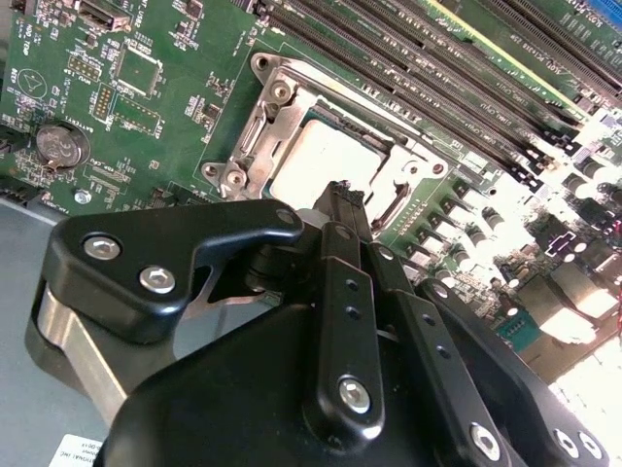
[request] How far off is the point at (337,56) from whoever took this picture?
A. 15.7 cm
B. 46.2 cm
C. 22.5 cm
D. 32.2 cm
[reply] A. 15.7 cm
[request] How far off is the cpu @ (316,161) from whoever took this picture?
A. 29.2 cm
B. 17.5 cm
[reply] B. 17.5 cm
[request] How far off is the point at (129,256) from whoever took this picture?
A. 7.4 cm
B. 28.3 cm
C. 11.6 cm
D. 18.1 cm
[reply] A. 7.4 cm
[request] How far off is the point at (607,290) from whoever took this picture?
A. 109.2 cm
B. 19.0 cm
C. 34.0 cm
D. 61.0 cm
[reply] B. 19.0 cm
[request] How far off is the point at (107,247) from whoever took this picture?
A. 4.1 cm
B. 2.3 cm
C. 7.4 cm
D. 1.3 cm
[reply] C. 7.4 cm
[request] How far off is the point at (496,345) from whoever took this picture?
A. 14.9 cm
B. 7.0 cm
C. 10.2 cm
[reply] C. 10.2 cm
